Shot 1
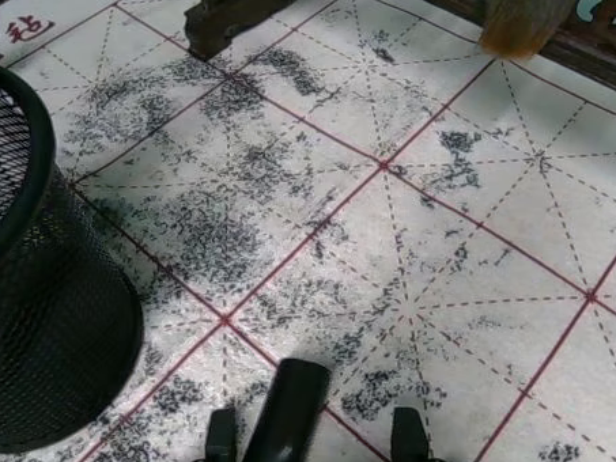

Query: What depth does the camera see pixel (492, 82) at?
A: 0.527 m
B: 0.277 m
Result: B
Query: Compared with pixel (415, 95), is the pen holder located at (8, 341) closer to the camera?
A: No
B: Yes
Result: B
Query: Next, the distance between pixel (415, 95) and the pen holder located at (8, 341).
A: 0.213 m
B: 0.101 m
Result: A
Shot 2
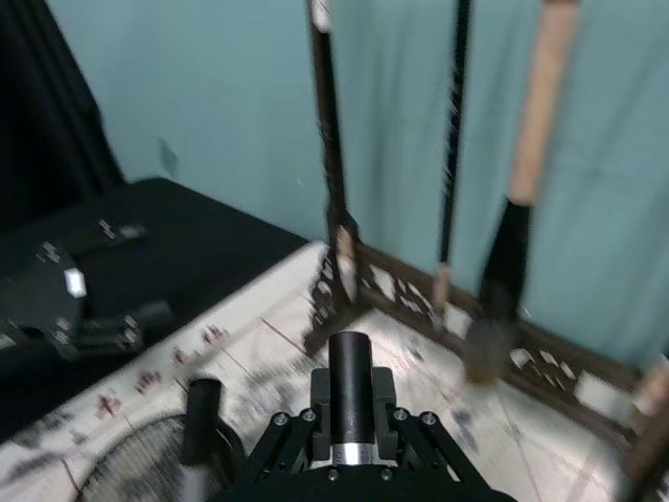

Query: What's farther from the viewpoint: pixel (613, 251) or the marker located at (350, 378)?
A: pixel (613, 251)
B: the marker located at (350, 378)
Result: A
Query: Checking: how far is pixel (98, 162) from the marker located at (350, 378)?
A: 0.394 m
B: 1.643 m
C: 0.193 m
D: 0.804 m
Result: D
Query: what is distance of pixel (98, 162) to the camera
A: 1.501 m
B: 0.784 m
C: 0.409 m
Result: B
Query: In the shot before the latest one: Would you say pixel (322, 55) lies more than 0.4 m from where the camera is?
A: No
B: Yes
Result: A
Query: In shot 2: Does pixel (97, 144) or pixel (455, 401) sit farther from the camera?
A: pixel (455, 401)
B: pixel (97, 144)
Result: B
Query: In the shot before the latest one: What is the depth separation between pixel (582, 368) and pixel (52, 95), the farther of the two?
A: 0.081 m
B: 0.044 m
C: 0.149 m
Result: A
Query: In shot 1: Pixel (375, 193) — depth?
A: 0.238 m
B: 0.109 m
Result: A
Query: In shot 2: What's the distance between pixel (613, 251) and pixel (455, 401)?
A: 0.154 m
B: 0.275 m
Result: A
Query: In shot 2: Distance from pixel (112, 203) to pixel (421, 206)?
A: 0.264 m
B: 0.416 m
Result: B
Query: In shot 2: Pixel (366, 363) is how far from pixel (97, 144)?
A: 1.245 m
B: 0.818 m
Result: B
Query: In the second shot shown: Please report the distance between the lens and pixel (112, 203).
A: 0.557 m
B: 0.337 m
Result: A
